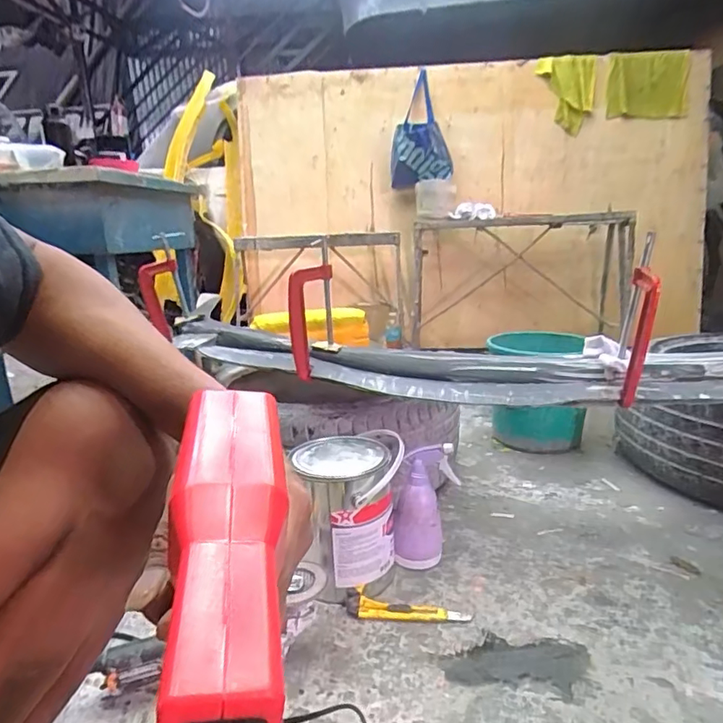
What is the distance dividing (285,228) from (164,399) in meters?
2.278

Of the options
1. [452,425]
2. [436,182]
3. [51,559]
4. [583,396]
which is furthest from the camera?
[436,182]

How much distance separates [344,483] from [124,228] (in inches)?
48.25

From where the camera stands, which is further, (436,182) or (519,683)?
(436,182)

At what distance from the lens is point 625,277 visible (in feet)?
7.158

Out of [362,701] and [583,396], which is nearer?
[362,701]

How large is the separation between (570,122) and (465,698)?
2446 millimetres

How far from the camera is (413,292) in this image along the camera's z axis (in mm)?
2200

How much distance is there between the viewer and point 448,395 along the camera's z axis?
33.22 inches

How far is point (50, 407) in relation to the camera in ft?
1.115

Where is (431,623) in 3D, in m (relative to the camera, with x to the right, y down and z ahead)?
(0.101, 0.375, 0.735)

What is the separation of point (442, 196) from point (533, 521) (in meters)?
1.600

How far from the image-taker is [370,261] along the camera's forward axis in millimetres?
2348

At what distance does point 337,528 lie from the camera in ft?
2.469

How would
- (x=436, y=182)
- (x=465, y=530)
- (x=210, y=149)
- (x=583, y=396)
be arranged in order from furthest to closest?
(x=210, y=149) > (x=436, y=182) > (x=465, y=530) > (x=583, y=396)

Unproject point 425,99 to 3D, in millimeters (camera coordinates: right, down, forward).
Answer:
(278, -1117, 2317)

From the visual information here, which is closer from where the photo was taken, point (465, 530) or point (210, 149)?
point (465, 530)

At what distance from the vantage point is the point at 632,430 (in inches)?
45.70

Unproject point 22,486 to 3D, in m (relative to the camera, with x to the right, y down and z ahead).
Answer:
(-0.205, 0.076, 0.322)

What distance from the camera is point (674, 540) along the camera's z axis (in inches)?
36.13

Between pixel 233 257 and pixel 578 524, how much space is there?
1.874 m

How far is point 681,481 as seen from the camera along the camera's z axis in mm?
1047

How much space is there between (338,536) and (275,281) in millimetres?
1880
